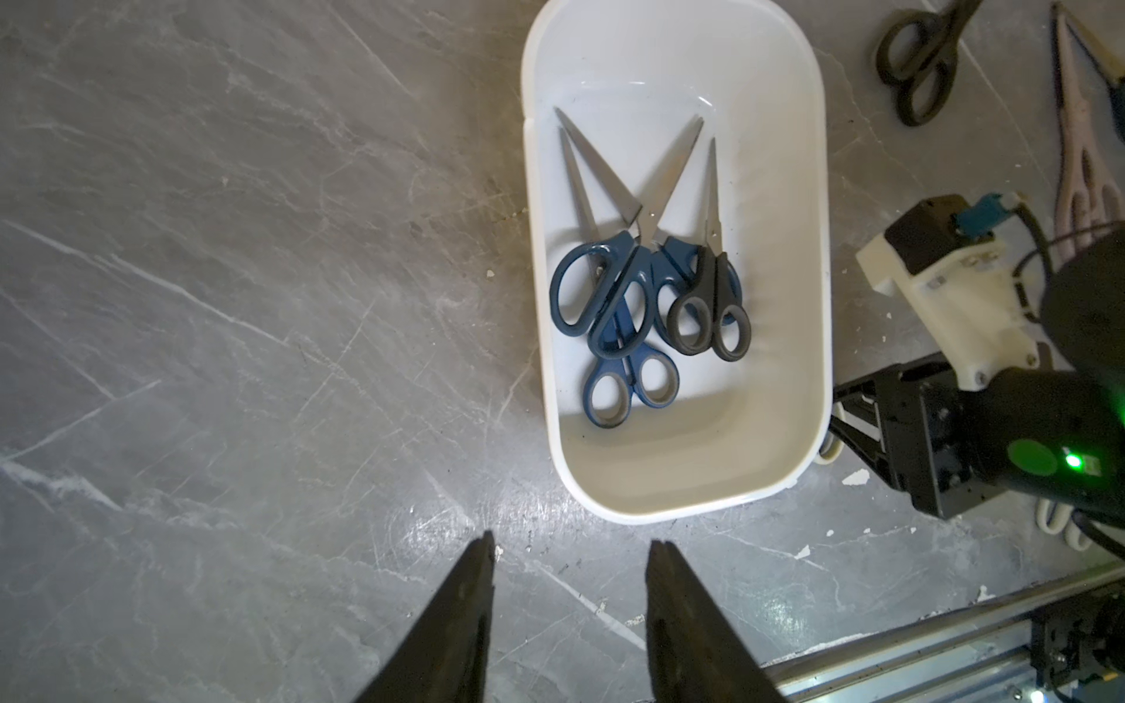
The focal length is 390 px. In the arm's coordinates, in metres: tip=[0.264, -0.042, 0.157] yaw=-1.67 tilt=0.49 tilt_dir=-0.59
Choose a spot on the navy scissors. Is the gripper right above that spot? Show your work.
Navy scissors: pixel (623, 369)
Spot straight below the gripper: (505, 419)
Error right in the picture: about 0.074 m
Error up in the picture: about 0.027 m
Picture right, in the arm's axes = (cos(yaw), sin(yaw)) = (cos(-1.67), sin(-1.67)) = (-0.099, -0.995)
Picture up, in the arm's axes = (-sin(yaw), cos(yaw)) = (0.995, -0.099)
Move = error right * picture right + error up * picture up = 0.074 * (-0.099, -0.995) + 0.027 * (0.995, -0.099) = (0.020, -0.076) m
Goal = tip + move = (0.264, -0.042) + (0.020, -0.076) = (0.284, -0.118) m
Distance to move = sqrt(0.020^2 + (-0.076)^2) = 0.079 m
Lined up (within 0.02 m)? 0.079 >= 0.02, so no
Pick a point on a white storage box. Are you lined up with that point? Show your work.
White storage box: pixel (638, 64)
Spot straight below the gripper: (505, 419)
Error right in the picture: about 0.079 m
Error up in the picture: about 0.199 m
Picture right, in the arm's axes = (cos(yaw), sin(yaw)) = (cos(-1.67), sin(-1.67)) = (-0.099, -0.995)
Picture up, in the arm's axes = (-sin(yaw), cos(yaw)) = (0.995, -0.099)
Move = error right * picture right + error up * picture up = 0.079 * (-0.099, -0.995) + 0.199 * (0.995, -0.099) = (0.190, -0.098) m
Goal = tip + move = (0.264, -0.042) + (0.190, -0.098) = (0.454, -0.140) m
Distance to move = sqrt(0.190^2 + (-0.098)^2) = 0.214 m
Lined up (within 0.02 m)? 0.214 >= 0.02, so no
